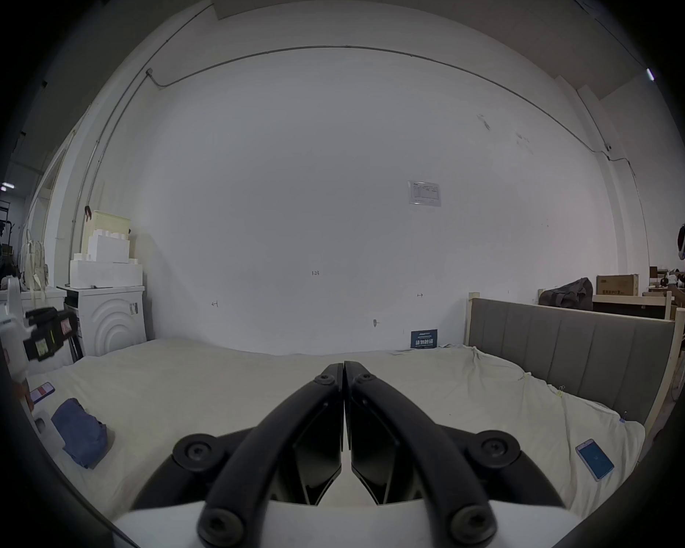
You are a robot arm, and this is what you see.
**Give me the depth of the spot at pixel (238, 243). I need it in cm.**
115.0 cm

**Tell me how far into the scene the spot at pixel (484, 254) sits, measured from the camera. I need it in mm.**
1192 mm

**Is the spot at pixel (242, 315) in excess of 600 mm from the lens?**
Yes

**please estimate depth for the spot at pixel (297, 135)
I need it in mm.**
1172 mm

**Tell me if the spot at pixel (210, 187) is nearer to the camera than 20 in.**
No

